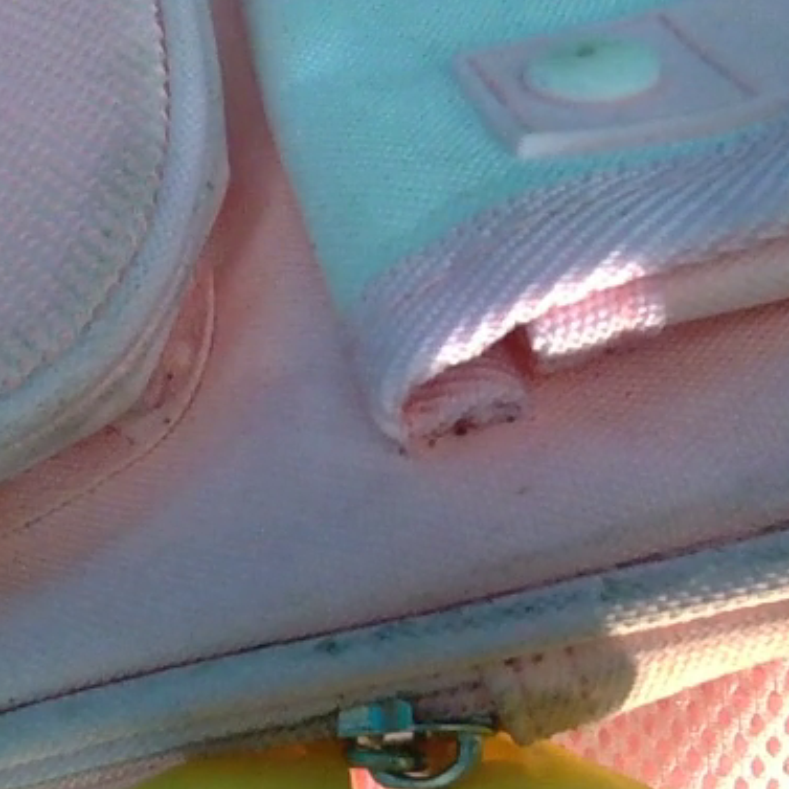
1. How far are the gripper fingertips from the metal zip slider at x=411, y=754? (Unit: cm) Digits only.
1.6
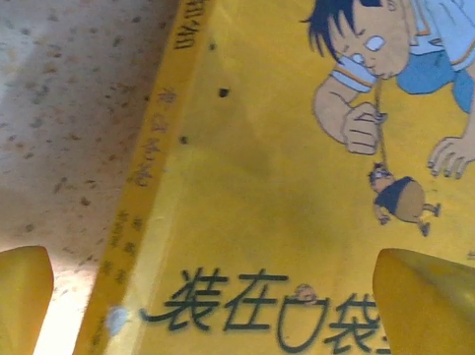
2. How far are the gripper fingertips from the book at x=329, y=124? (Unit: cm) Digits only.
5.2
